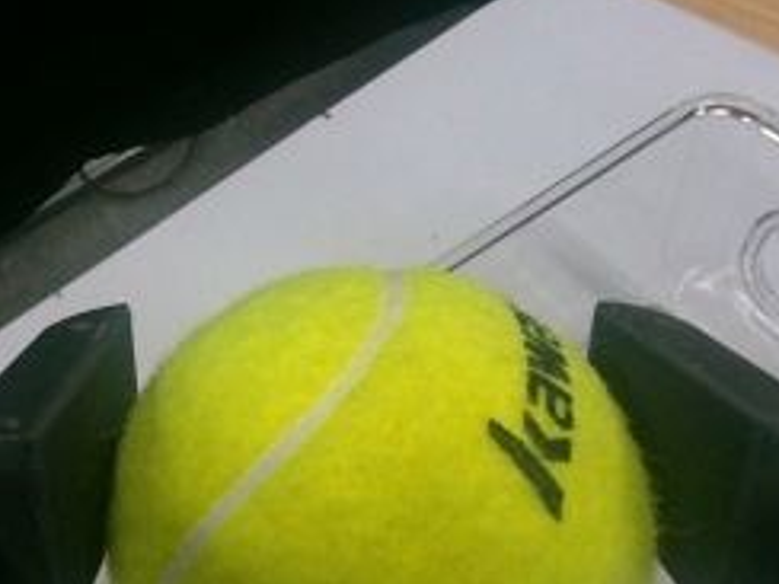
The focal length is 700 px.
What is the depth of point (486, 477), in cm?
6.7
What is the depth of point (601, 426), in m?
0.078
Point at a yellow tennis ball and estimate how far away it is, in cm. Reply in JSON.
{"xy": [378, 512], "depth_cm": 6.5}
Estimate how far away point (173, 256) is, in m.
0.259
